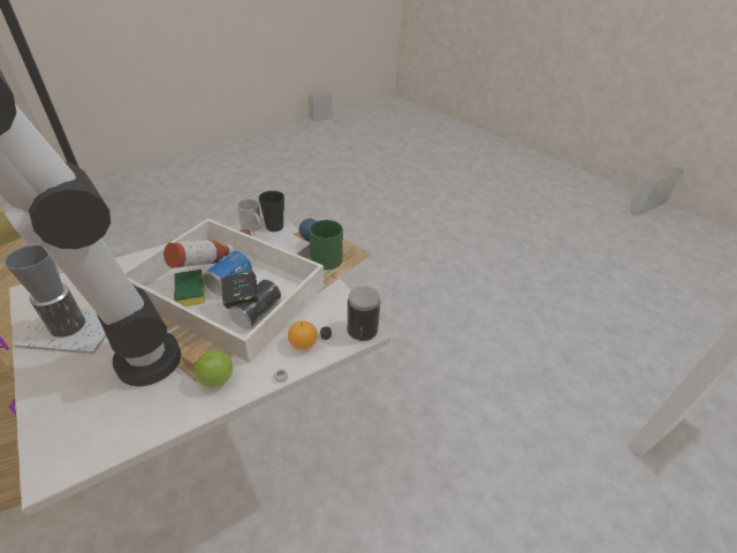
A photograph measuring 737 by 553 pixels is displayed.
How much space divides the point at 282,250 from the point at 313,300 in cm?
16.0

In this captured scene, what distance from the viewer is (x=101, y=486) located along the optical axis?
5.000 ft

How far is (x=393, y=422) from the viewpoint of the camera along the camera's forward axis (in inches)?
69.46

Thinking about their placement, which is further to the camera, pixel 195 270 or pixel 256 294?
pixel 195 270

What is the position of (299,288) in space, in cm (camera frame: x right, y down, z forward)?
(-16.7, 2.9, 106.8)

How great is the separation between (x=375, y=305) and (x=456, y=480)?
963 millimetres

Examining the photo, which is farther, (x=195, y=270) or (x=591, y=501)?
(x=591, y=501)

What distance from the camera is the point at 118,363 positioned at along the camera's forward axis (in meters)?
0.924

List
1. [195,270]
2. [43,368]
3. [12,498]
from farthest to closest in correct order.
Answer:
[12,498], [195,270], [43,368]

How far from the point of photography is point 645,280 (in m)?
2.521

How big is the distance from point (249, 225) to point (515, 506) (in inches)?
51.98

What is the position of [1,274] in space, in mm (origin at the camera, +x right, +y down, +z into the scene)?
(-1197, -6, 1431)

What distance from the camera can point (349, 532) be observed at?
4.760ft

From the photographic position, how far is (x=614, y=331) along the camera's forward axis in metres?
2.205

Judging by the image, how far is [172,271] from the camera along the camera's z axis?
1.200m

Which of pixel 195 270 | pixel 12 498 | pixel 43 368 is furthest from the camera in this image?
pixel 12 498

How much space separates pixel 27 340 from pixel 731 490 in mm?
2297

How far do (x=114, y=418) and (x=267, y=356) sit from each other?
31.9cm

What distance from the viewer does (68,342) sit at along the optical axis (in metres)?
0.991

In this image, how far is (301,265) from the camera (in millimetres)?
1168

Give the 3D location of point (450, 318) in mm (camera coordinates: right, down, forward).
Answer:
(416, 213, 2218)

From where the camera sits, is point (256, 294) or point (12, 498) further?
point (12, 498)

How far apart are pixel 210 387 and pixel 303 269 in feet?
1.287
